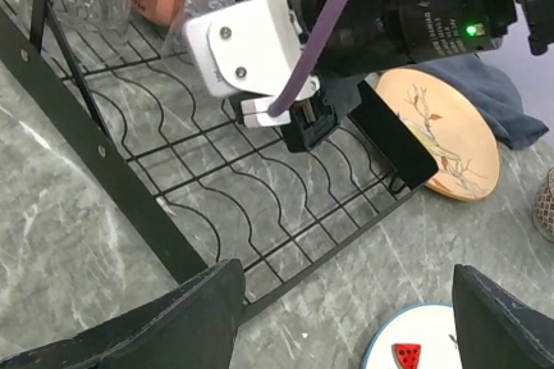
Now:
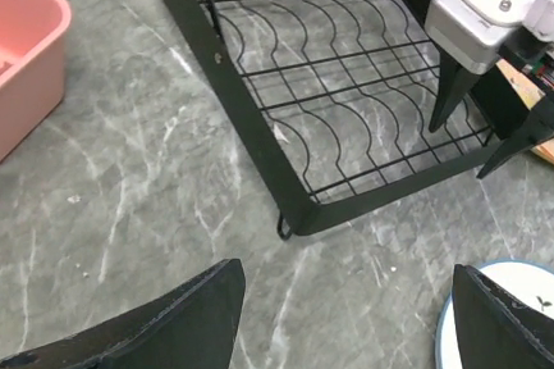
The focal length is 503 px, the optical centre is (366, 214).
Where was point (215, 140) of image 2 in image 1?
[88, 224]
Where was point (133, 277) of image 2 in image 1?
out of view
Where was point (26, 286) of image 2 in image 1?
out of view
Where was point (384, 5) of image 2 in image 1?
hidden
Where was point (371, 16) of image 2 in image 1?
hidden
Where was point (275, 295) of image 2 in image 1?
out of view
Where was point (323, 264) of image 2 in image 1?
hidden
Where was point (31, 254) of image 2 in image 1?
out of view
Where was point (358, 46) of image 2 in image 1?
hidden
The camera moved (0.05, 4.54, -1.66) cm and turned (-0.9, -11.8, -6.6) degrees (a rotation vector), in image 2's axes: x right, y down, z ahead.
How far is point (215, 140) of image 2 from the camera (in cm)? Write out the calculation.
Match in image 1: (88, 224)
Lens distortion: small
With the camera's turn undone = (88, 224) rotated by (0.9, 11.8, 6.6) degrees = (212, 192)
Disparity in y = 192 - 140 = 52 px
Pixels from centre = 192 - 214 = -22 px
Depth = (focal length · move down - pixels from centre · move ahead) / disparity = (503 · 4.54 - (-22) · (-1.66)) / 52 = (2283.62 - 36.52) / 52 = 2247.1 / 52 = 43.2 cm
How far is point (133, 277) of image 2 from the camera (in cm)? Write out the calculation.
Match in image 1: out of view, so can't triangulate
Estimated depth ≈ 35.3 cm
